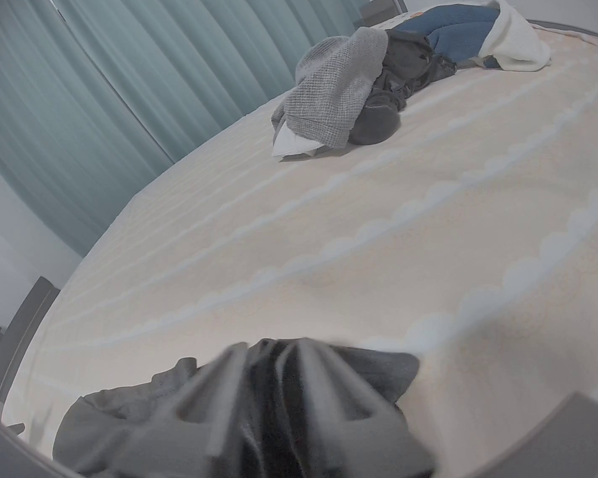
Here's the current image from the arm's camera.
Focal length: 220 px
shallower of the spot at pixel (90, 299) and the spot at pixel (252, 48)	The spot at pixel (90, 299).
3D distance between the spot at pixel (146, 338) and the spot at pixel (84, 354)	17.4 centimeters.
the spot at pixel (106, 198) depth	134.4 centimeters.
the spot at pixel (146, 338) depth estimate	17.0 centimeters.
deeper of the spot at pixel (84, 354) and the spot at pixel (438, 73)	The spot at pixel (438, 73).
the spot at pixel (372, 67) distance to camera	21.8 centimeters.
